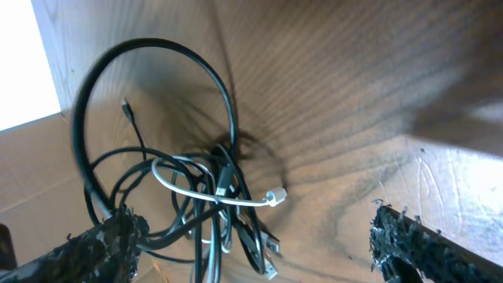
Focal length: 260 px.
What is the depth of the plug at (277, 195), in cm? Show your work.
Real size ≈ 1.5 cm
Edges: (268, 200), (286, 192)
Size in pixels = sqrt((286 - 268)^2 + (200 - 192)^2) = 20 px
Depth = focal length * real size / size in pixels = 260 * 1.5 / 20 = 19.5 cm
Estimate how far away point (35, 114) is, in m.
0.78
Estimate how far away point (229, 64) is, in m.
0.17
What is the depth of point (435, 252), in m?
0.06
